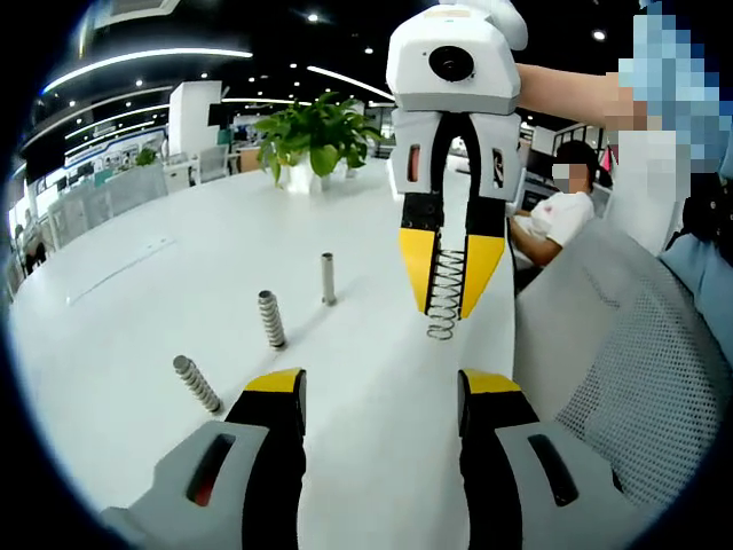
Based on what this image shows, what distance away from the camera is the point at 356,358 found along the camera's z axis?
19.7 centimetres

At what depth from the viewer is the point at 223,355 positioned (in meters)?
0.175

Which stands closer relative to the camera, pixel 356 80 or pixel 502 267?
pixel 502 267

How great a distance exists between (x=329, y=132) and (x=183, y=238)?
16.81 inches

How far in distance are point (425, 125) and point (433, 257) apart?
3.22 inches

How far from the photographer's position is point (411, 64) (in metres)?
0.094

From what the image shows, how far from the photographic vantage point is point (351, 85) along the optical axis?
4.743 metres

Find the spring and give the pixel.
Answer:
(446, 292)

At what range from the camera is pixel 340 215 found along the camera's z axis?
0.509 metres

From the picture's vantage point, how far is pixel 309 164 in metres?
0.609

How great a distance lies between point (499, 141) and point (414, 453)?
20.3 centimetres

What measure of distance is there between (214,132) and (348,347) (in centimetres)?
516.8

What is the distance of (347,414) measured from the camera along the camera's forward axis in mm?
150

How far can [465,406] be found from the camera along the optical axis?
0.079 metres

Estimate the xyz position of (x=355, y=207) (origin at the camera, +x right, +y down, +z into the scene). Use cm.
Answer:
(-4.9, -14.3, 56.9)

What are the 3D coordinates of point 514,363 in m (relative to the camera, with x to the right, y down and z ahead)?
(0.145, 0.101, 0.210)

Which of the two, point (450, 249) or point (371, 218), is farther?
point (371, 218)

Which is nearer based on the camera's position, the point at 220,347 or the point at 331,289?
the point at 220,347
